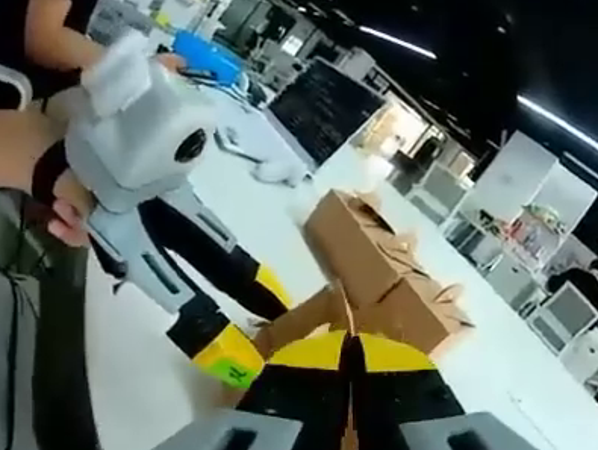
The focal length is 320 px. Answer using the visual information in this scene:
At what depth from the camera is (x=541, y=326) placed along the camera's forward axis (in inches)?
78.24

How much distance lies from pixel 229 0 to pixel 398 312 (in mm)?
2021

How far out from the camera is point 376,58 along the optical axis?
494.1cm

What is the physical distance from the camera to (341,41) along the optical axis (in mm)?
4989

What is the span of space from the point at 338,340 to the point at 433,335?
28.8 centimetres

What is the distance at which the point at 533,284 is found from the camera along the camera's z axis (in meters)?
2.54

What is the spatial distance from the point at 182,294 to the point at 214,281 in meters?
0.06

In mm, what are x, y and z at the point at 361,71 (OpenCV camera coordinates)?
(1040, -2683, 5074)

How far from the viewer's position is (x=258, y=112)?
92.1 cm

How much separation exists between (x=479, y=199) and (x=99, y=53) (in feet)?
17.85

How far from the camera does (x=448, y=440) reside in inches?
1.97

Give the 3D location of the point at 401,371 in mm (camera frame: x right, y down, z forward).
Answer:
(28, 44, 83)

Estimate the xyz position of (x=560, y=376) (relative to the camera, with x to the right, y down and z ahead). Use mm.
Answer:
(735, 495, 630)

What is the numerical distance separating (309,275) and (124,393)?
0.30 meters

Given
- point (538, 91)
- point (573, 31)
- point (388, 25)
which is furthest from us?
point (388, 25)

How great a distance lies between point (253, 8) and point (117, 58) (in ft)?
20.59

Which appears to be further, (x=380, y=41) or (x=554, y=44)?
(x=380, y=41)

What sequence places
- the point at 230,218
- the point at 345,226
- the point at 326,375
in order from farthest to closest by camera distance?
the point at 345,226 → the point at 230,218 → the point at 326,375

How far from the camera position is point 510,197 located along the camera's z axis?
14.063 feet

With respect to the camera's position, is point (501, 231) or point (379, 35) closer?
point (501, 231)

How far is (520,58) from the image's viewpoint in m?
2.66

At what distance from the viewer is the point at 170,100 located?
0.450ft

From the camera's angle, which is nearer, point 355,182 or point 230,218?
point 230,218
